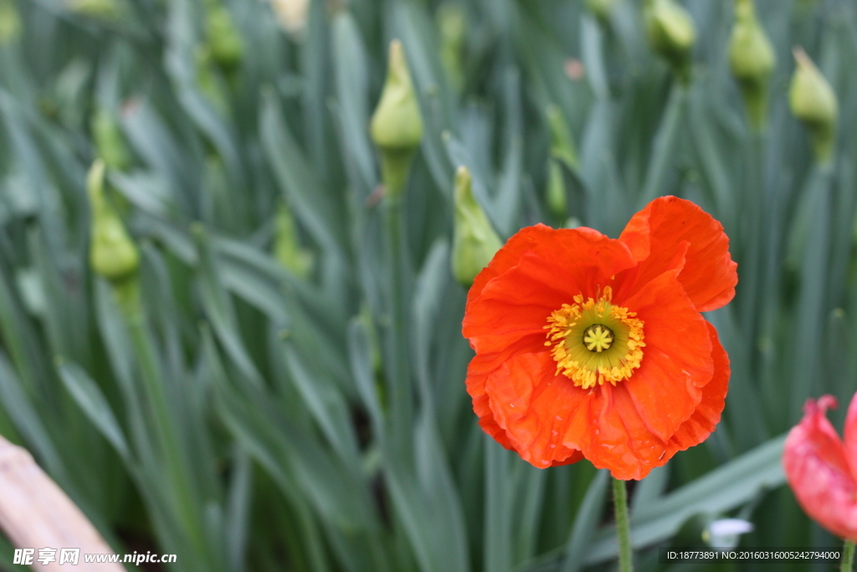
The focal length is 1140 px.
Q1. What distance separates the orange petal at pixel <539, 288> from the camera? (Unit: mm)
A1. 283 mm.

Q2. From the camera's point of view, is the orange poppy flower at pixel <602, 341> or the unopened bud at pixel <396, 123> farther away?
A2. The unopened bud.

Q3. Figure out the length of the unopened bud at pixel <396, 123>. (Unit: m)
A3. 0.052 m.

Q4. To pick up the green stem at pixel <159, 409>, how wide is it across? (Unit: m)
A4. 0.007 m.

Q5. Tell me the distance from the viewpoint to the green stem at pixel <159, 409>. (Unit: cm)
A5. 42.0 cm.

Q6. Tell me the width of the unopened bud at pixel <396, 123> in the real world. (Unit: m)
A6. 0.016 m.

